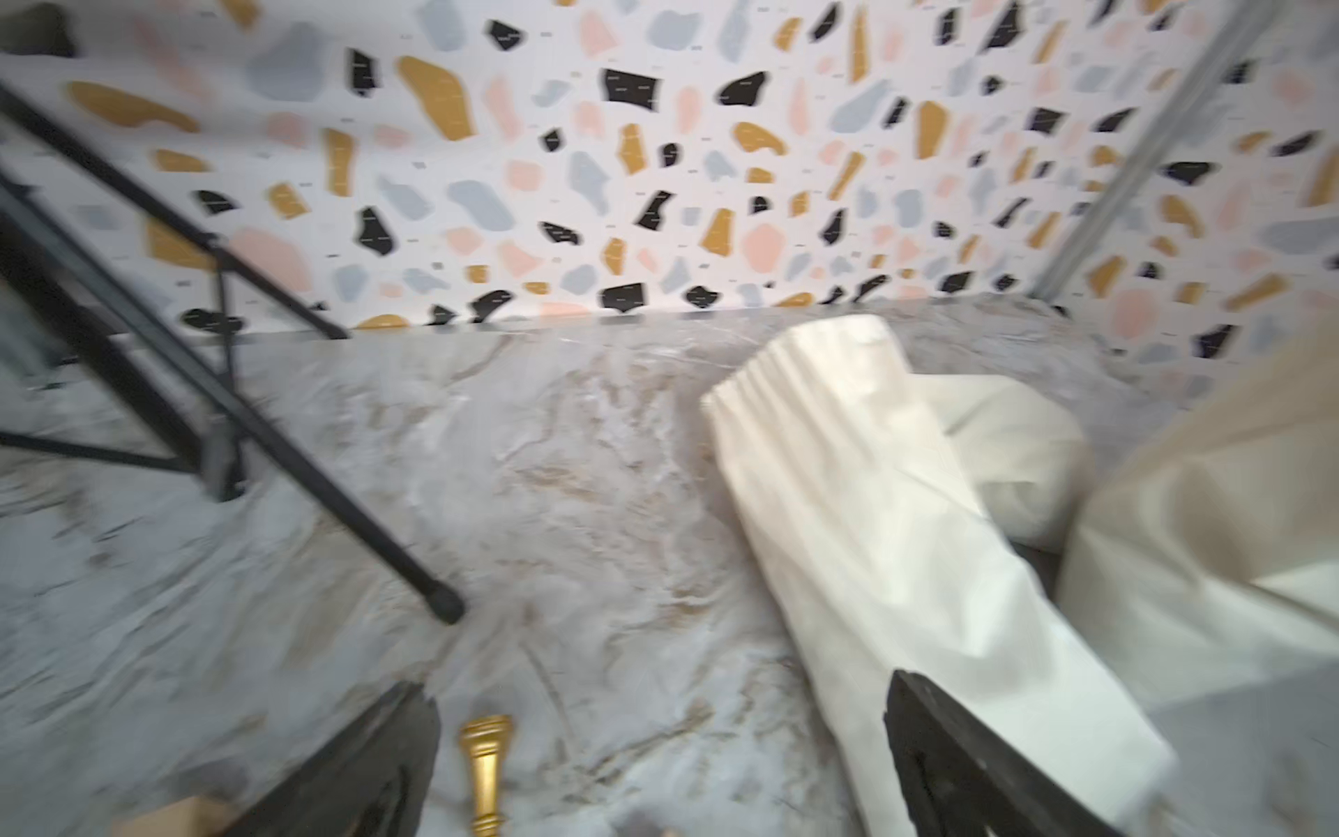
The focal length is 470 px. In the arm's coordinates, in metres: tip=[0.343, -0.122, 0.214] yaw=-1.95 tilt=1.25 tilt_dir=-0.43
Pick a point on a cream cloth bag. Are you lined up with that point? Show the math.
Cream cloth bag: pixel (899, 582)
Where the gripper would land if lowered vertically: below the image
Error right in the image ≈ 0.152 m
Error up in the image ≈ 0.098 m
Image right, in the arm's axes = (cos(yaw), sin(yaw)) = (cos(-1.95), sin(-1.95)) = (-0.370, -0.929)
Image up, in the arm's axes = (-sin(yaw), cos(yaw)) = (0.929, -0.370)
Move = error right * image right + error up * image up = 0.152 * (-0.370, -0.929) + 0.098 * (0.929, -0.370) = (0.035, -0.177) m
Target = tip + move = (0.343, -0.122) + (0.035, -0.177) = (0.378, -0.299) m
Distance to move = sqrt(0.035^2 + (-0.177)^2) = 0.180 m
Lined up (within 0.02 m)? 0.180 >= 0.02, so no
